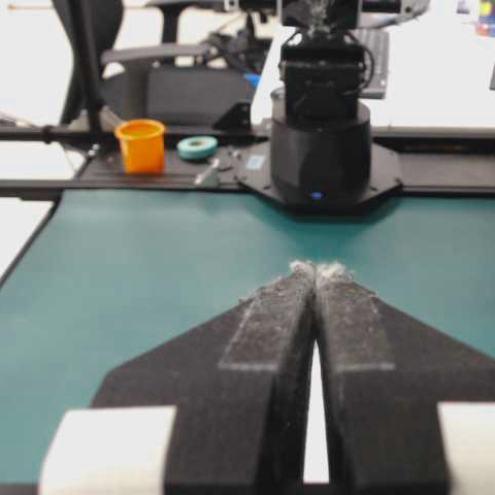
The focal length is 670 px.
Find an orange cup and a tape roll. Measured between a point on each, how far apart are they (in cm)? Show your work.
Orange cup: pixel (141, 145), depth ≈ 87.0 cm
Tape roll: pixel (197, 147), depth ≈ 92.2 cm
Difference in the image plane ≈ 6.3 cm
Depth difference = 92.2 - 87.0 = 5.2 cm
Straight-line distance = sqrt(difference in the image plane^2 + depth difference^2) = sqrt(6.3^2 + 5.2^2) = 8.2 cm
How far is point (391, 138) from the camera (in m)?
0.963
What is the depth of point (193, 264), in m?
0.700
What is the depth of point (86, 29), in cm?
92.1
